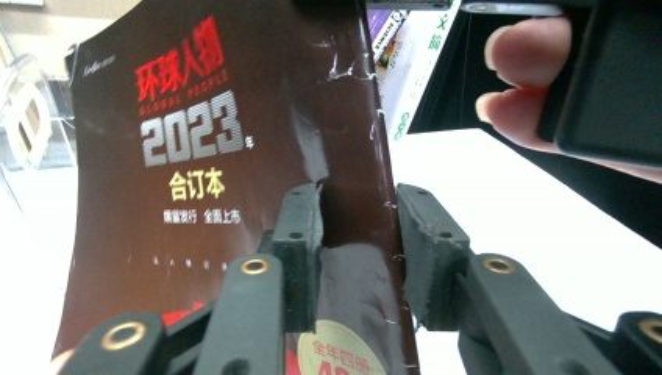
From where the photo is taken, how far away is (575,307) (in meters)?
0.323

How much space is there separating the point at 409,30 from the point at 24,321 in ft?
1.077

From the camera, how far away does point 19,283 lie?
26.4 cm

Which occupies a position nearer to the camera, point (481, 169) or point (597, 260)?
point (597, 260)

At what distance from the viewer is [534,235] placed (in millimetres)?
405

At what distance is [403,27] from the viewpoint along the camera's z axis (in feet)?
0.638

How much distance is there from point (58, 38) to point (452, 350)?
5.171 feet

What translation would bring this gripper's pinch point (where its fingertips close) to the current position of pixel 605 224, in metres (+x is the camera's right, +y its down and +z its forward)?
(0.353, 0.040, 0.329)

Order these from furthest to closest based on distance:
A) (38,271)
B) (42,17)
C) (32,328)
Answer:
(42,17) → (38,271) → (32,328)

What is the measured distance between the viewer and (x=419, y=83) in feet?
0.703

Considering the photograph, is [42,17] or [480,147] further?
[42,17]

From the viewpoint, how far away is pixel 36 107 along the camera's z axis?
0.820 ft

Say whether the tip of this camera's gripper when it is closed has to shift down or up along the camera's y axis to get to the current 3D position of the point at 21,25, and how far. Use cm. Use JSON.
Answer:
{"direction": "up", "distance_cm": 56.3}

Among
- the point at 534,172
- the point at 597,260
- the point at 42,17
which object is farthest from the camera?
the point at 42,17

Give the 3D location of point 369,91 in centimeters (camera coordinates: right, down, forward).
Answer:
(1.2, -2.9, 10.2)

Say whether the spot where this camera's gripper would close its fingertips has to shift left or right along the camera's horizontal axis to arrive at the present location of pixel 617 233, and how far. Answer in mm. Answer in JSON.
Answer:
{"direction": "right", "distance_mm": 359}

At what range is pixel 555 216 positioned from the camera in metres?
0.443

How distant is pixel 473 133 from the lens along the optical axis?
622 millimetres

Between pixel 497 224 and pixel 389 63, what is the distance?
290 mm

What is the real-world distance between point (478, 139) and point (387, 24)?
48.4cm

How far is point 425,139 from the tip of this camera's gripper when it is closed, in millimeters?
487

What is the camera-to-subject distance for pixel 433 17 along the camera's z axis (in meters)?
0.192

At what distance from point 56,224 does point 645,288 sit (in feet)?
1.966

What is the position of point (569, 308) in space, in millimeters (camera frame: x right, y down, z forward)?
(229, 115, 321)

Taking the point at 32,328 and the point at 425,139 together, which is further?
the point at 425,139

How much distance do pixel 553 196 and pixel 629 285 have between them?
0.155 meters

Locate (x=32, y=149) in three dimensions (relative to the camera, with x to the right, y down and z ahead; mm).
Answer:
(-206, -27, 232)
